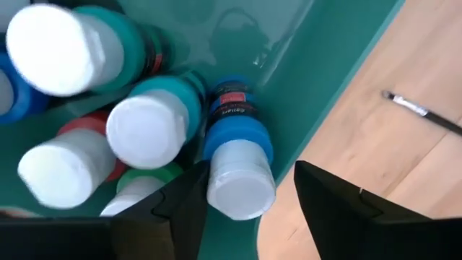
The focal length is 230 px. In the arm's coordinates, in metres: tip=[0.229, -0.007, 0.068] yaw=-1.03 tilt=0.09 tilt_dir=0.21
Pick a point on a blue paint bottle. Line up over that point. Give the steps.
Blue paint bottle: at (237, 156)
Spot straight below the gripper: (254, 172)
Gap right in the image: about -0.009 m
Gap up in the image: about 0.016 m
Image right, in the arm's axes = (cos(yaw), sin(yaw)) = (cos(-1.03), sin(-1.03)) = (0.515, -0.857)
Image up, in the arm's axes = (-sin(yaw), cos(yaw)) = (0.857, 0.515)
Move = gap right * image right + gap up * image up = -0.009 * (0.515, -0.857) + 0.016 * (0.857, 0.515) = (0.009, 0.016) m
Goal = tip + move = (0.229, -0.007) + (0.009, 0.016) = (0.238, 0.009) m
Length of the move = sqrt(0.009^2 + 0.016^2) = 0.018 m
Lined up before the move (within 0.02 m)? 0.018 < 0.02, so yes
